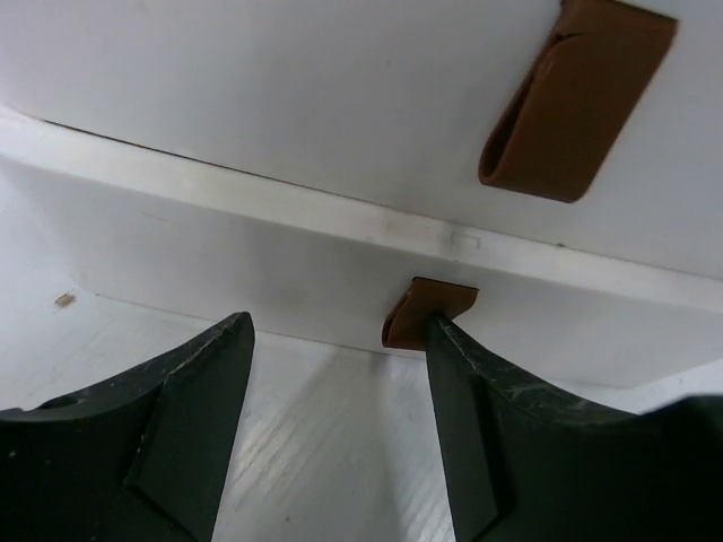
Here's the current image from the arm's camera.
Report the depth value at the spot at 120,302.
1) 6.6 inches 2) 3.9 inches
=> 1)
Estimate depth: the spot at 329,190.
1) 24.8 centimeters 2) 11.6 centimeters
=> 2)
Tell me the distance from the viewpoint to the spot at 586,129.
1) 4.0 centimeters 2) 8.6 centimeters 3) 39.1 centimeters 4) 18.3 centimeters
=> 2)
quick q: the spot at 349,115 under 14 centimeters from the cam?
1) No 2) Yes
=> 2)
